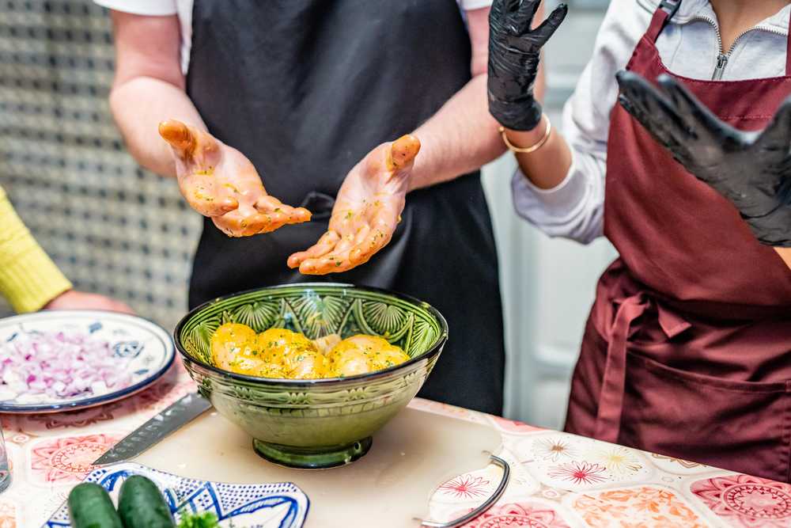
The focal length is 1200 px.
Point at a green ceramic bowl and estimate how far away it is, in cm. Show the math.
Pixel: (314, 402)
Edge pixels: (193, 378), (437, 357)
Size in the image = √((437 − 193)² + (378 − 357)²) = 245 px
Actual size ≈ 24.1 cm
Distance = focal length × actual size ÷ size in the image = 1200 × 24.1 ÷ 245 = 118.0 cm
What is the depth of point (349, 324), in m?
1.319
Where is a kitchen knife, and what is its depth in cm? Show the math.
Pixel: (157, 428)
Edge pixels: (94, 465), (206, 398)
Size in the image = √((206 − 94)² + (465 − 398)²) = 131 px
Actual size ≈ 13.6 cm
Distance = focal length × actual size ÷ size in the image = 1200 × 13.6 ÷ 131 = 124.6 cm
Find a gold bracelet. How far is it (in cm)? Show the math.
Pixel: (527, 148)
Edge pixels: (505, 146), (551, 131)
Size in the image = √((551 − 505)² + (146 − 131)²) = 48 px
Actual size ≈ 6.1 cm
Distance = focal length × actual size ÷ size in the image = 1200 × 6.1 ÷ 48 = 152.5 cm
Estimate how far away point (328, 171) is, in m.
1.530
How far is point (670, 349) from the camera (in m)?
1.425
